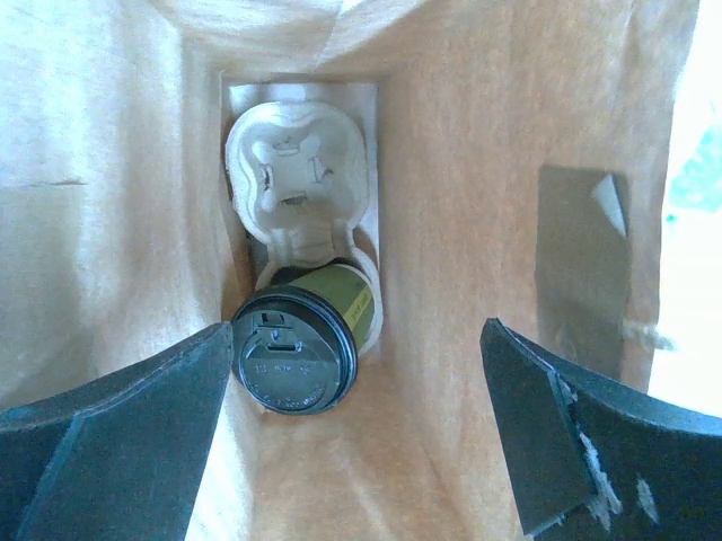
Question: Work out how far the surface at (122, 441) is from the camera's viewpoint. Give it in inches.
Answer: 3.2 inches.

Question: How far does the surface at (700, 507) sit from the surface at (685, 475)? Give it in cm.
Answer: 0.5 centimeters.

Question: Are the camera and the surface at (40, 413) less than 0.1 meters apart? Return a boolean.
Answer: True

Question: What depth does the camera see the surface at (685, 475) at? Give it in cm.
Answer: 5.6 centimeters.

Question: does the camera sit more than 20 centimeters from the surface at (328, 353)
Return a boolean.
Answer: True

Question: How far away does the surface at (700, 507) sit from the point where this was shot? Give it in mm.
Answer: 57 millimeters.

